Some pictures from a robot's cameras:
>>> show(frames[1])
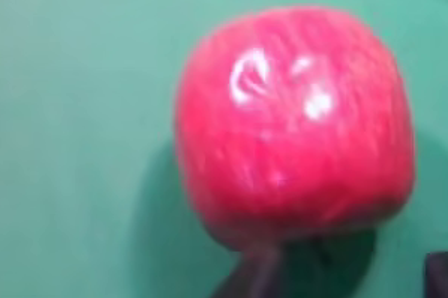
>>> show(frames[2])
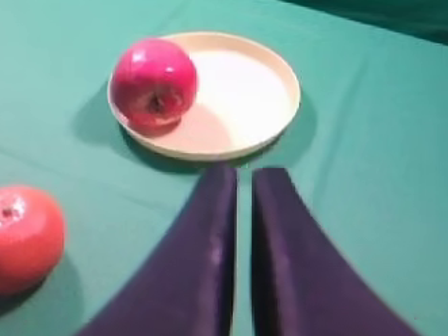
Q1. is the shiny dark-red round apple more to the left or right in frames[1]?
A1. Right.

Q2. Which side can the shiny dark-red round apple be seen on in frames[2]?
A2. Left.

